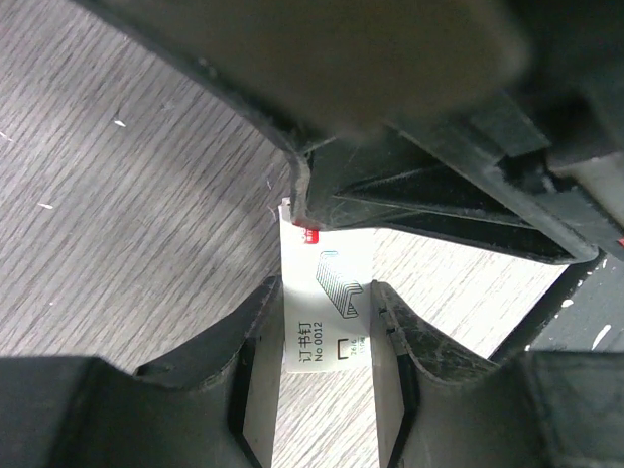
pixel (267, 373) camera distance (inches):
4.2
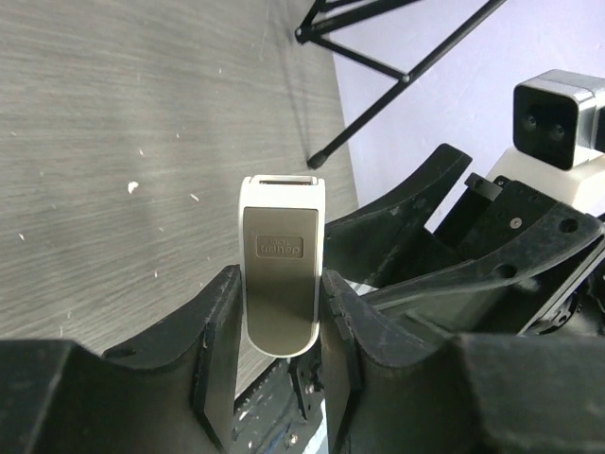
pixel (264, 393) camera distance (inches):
15.3
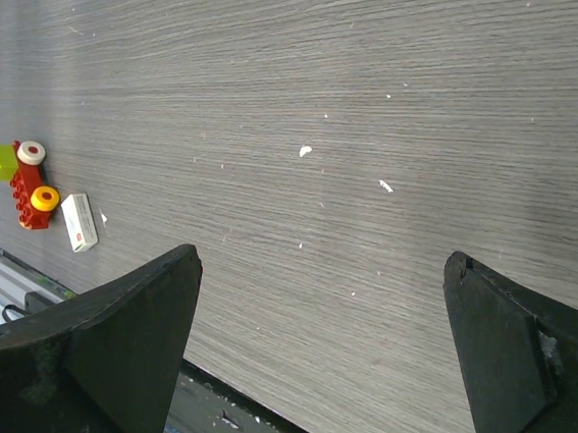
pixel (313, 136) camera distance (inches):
11.1
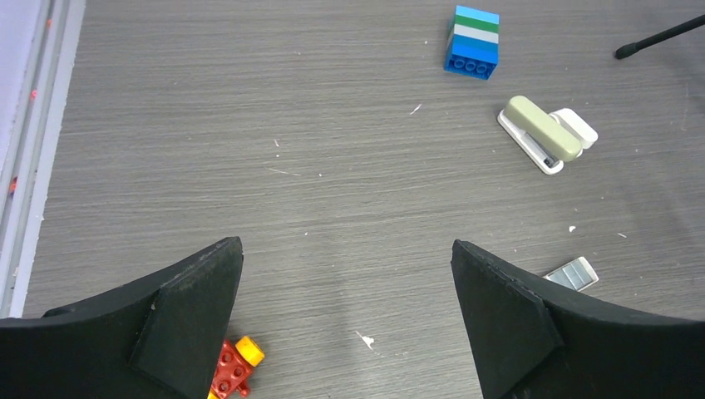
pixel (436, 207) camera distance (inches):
16.5
